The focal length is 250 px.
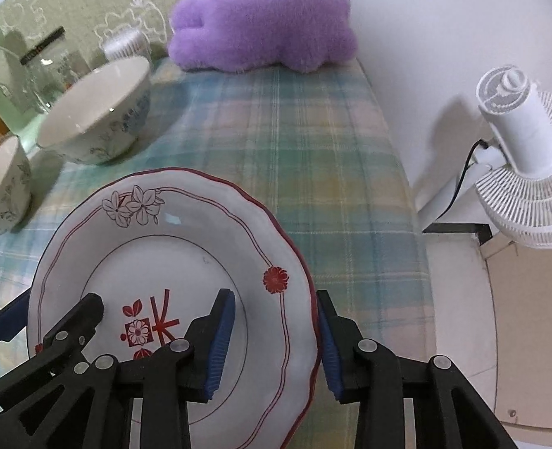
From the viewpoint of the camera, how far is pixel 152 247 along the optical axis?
13.9 cm

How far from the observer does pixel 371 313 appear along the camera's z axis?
146 mm

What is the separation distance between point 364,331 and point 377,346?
74 millimetres

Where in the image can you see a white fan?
[530, 160]

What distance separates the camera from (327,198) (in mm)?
183

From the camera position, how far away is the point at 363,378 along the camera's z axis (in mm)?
65

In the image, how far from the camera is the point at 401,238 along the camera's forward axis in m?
0.167

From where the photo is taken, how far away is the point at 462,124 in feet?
1.347

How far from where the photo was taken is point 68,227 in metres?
0.123

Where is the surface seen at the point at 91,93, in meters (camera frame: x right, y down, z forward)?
(-0.194, -0.141, 0.191)

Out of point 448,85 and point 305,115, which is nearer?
point 305,115

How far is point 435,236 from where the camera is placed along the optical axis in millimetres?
934

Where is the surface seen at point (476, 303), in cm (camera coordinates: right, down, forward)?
(85.2, 32.3, 79.3)

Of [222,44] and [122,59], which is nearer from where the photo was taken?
[122,59]

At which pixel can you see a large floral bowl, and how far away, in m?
[96,111], 0.201 m

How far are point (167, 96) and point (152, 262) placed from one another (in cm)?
21.5

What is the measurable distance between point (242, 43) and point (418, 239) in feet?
0.850

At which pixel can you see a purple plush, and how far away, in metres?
(262, 24), 0.210 metres

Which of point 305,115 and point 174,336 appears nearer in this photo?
point 174,336

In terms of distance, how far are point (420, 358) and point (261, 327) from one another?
0.111m
